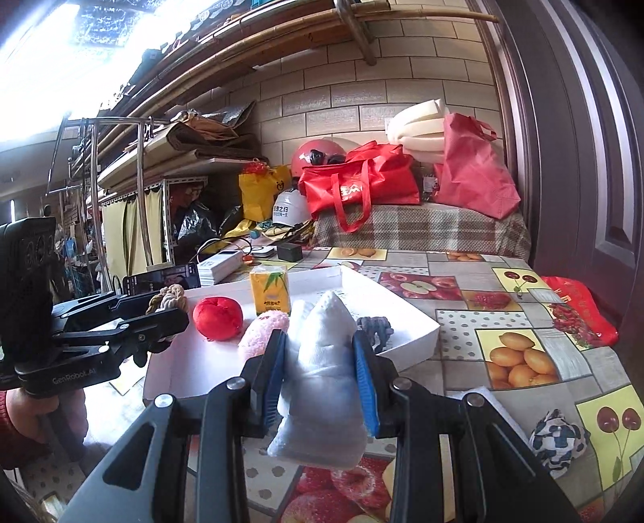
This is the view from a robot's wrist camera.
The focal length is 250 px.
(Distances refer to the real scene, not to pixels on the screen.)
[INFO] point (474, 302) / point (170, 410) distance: 16.8 in
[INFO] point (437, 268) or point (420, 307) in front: point (420, 307)
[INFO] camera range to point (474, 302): 14.0 in
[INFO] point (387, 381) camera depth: 3.2 in
